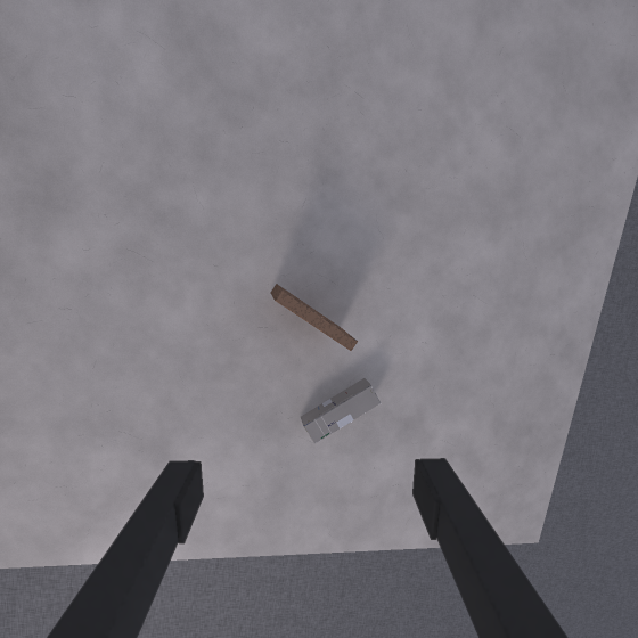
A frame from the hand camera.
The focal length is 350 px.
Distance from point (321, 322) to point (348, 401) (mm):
102 mm
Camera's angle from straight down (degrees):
16°
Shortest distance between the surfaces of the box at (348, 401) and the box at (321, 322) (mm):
57 mm
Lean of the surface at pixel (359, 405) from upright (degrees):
90°
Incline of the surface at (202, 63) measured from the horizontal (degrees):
0°
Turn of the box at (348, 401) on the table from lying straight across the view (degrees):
29°
